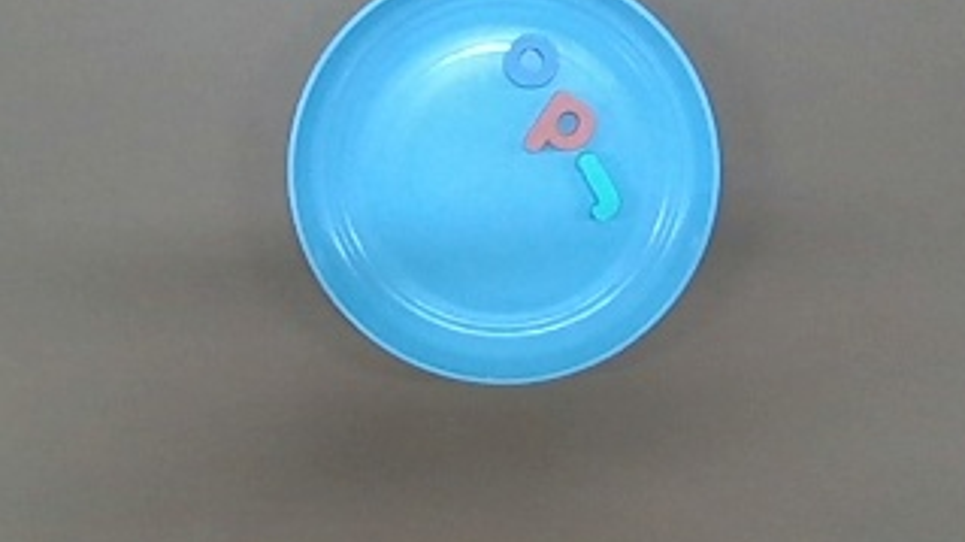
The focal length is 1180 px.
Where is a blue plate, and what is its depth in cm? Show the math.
Location: (500, 137)
Edges: (288, 171), (718, 171)
Size in pixels = 718 - 288 = 430 px
Physical size ≈ 19.7 cm
Distance = focal length · physical size / size in pixels = 1180 · 19.7 / 430 = 54.1 cm
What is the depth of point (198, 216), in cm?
56.6
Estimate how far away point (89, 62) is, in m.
0.549
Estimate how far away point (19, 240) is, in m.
0.567
